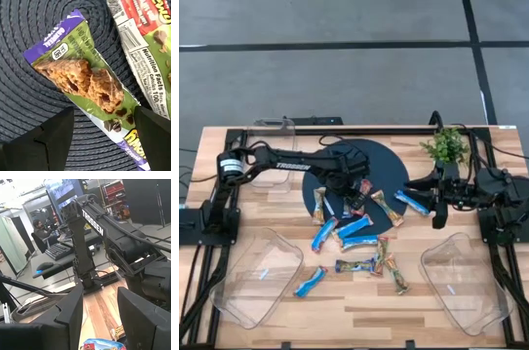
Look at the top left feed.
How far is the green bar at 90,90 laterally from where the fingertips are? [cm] left 1.1
